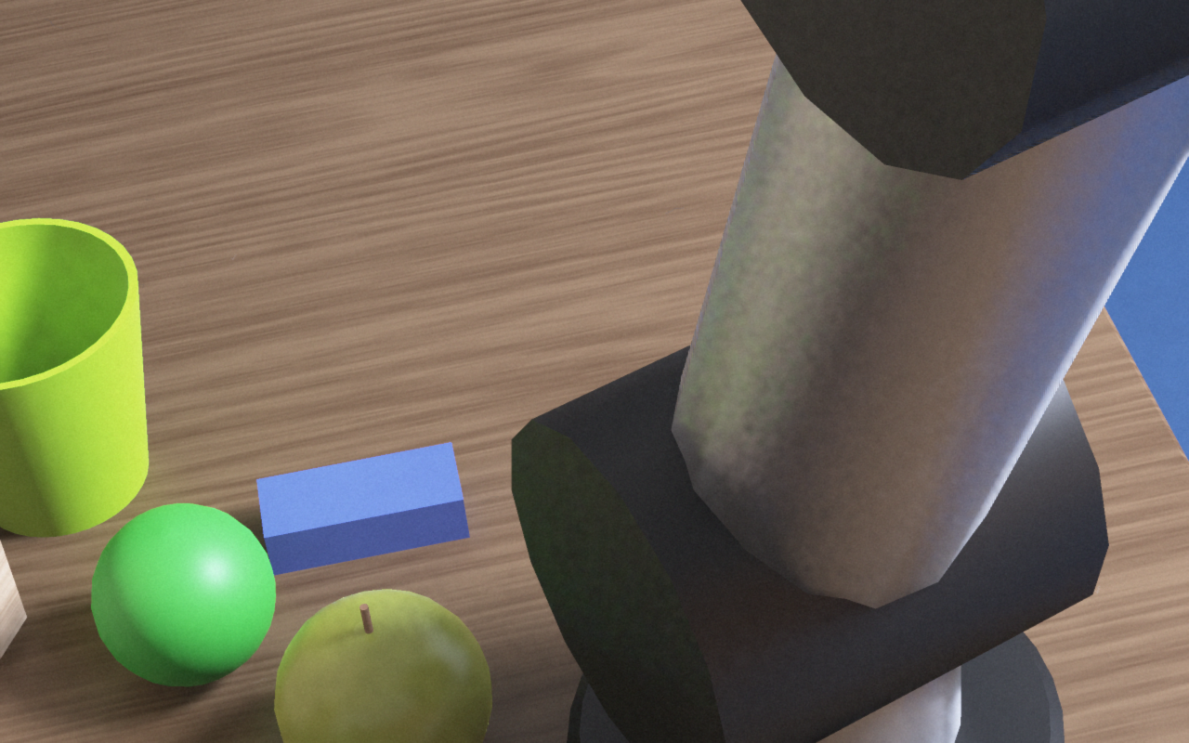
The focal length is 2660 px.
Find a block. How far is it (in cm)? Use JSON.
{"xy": [362, 508], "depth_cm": 86.2}
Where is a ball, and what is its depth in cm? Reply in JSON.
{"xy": [183, 594], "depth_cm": 79.8}
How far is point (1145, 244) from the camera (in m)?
1.986
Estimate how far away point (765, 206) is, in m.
0.543
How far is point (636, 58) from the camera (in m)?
1.058
